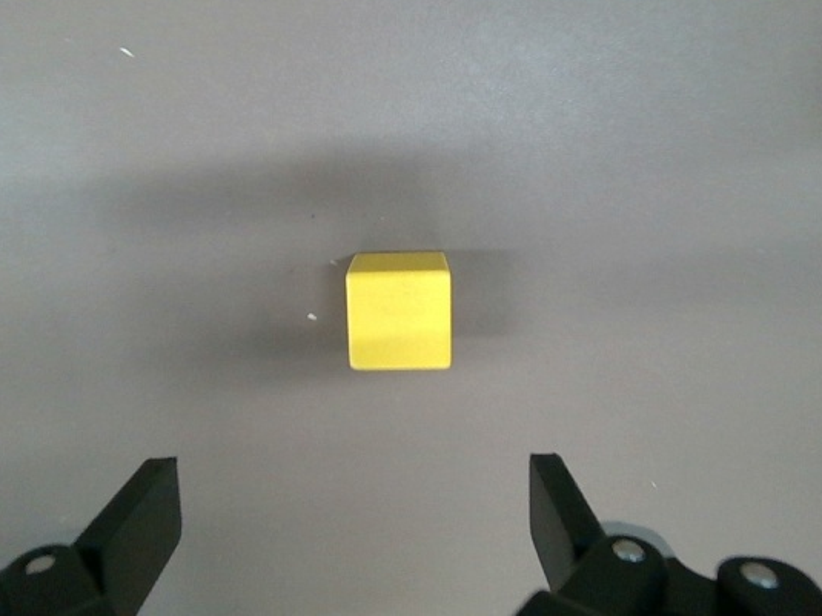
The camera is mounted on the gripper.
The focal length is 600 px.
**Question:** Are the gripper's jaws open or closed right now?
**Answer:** The gripper is open, with a wide gap between its two jaws.

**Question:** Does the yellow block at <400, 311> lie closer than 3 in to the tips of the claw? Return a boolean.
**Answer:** False

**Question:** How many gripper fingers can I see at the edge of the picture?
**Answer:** Two gripper fingers are visible.

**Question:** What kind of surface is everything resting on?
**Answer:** A plain, smooth grey surface

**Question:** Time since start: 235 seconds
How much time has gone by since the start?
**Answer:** 235 seconds have gone by since the start.

